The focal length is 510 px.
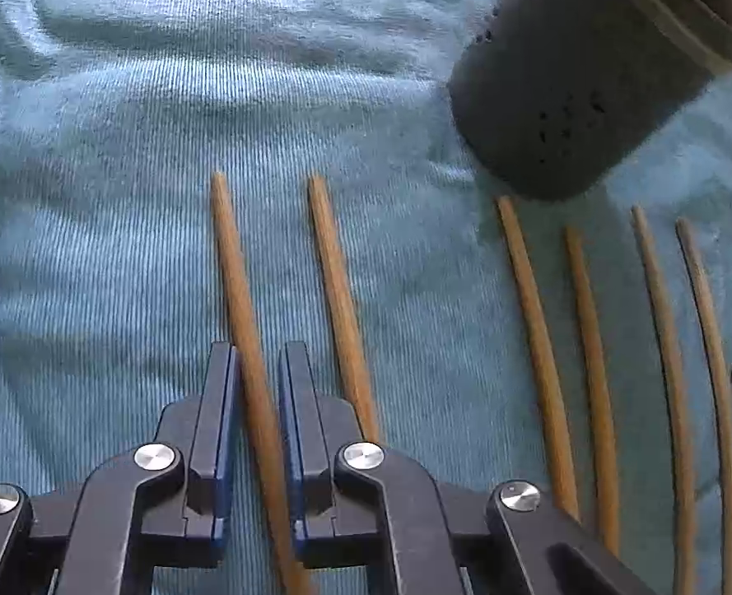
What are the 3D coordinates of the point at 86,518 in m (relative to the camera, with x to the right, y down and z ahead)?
(-0.037, 0.033, 0.059)

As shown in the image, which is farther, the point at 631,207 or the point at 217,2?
the point at 631,207

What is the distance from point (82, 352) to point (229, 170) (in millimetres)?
69

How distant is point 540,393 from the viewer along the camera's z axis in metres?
0.157

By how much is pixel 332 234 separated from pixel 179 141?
55mm

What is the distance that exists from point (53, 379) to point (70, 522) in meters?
0.063

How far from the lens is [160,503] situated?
2.85 inches

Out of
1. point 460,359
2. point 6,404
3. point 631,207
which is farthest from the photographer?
point 631,207

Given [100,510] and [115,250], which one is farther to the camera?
[115,250]

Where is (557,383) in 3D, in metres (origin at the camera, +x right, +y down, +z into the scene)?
(0.064, 0.029, 0.158)

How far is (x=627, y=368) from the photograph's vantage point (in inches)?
6.88

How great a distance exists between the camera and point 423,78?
0.185 metres

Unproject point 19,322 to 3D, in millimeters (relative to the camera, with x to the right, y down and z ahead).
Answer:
(-90, 9, 112)

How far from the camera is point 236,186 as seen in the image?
14.5cm

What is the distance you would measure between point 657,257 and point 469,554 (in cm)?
18.0

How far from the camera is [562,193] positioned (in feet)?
0.595

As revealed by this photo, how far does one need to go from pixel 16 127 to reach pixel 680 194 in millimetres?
292

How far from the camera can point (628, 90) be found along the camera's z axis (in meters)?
0.126

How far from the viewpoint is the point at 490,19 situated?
15.5cm

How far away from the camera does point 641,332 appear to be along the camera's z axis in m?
0.183

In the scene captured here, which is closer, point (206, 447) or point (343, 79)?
point (206, 447)

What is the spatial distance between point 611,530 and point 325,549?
127mm

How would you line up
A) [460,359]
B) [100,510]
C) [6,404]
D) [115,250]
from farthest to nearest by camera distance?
[460,359] > [115,250] > [6,404] > [100,510]
